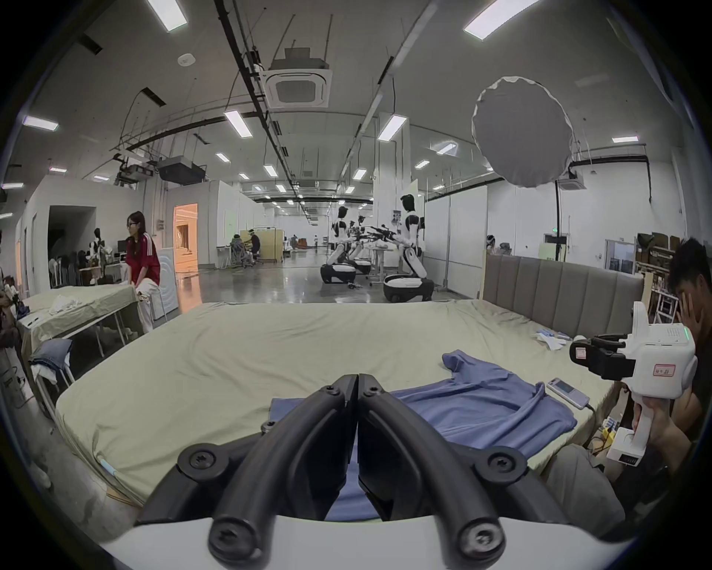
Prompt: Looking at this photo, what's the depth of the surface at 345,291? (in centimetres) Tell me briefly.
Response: The surface at 345,291 sits about 369.9 centimeters away.

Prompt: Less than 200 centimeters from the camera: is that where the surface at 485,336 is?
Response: yes

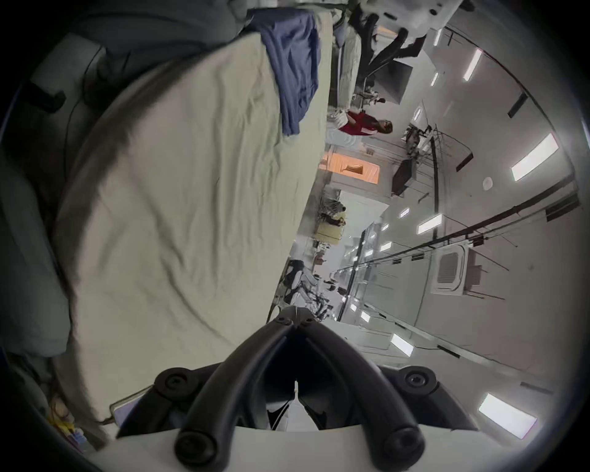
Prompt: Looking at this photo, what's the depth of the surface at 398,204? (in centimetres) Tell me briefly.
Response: The surface at 398,204 sits about 811.0 centimeters away.

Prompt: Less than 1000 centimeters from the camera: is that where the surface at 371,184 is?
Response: yes

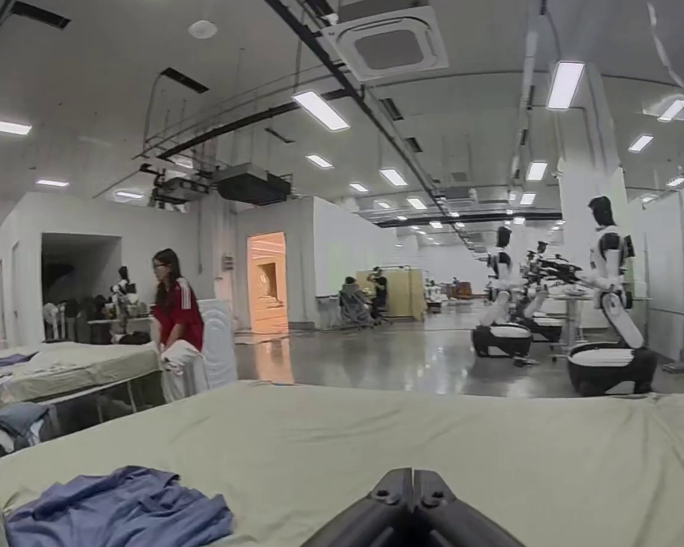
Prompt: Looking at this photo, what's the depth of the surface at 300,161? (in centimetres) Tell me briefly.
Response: The surface at 300,161 sits about 979.9 centimeters away.

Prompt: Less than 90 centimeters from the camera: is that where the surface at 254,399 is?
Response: no

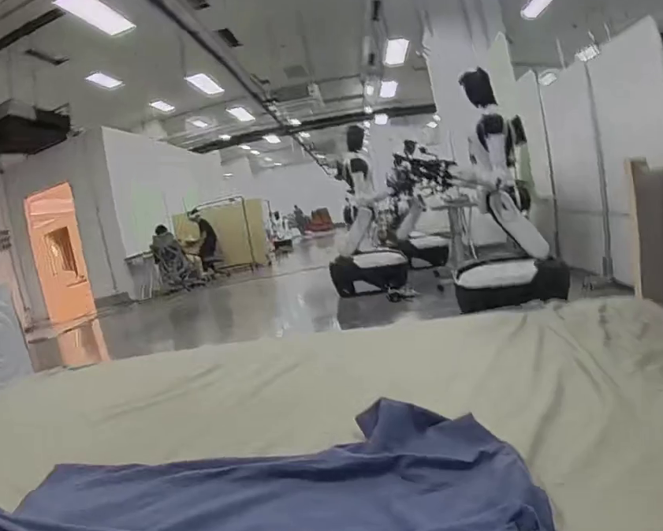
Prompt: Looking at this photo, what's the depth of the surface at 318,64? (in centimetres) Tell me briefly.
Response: The surface at 318,64 sits about 873.0 centimeters away.

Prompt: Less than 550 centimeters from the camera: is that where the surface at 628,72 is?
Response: yes

